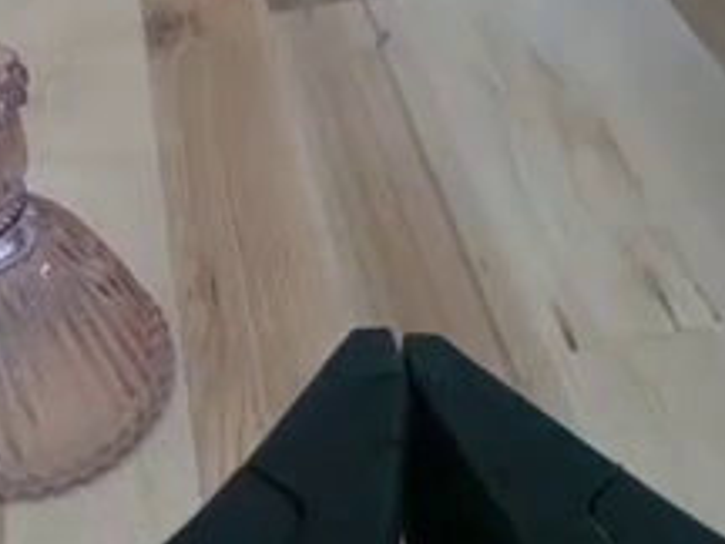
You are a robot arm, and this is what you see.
| measured distance the spot at pixel x=28, y=468 to the spot at pixel x=8, y=518 (cm) | 1.1 |
| distance from camera to the spot at pixel x=706, y=166 (cm) | 30.6 |
| camera-to-spot at pixel x=716, y=522 distance (cm) | 23.4 |
| the spot at pixel x=542, y=424 camera depth (cm) | 8.3 |
